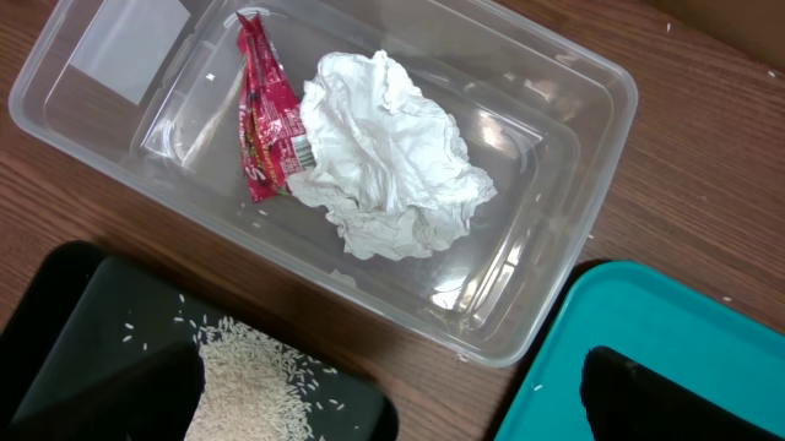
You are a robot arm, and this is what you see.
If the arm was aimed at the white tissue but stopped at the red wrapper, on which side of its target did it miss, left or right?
left
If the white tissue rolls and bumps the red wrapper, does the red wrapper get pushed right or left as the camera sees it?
left
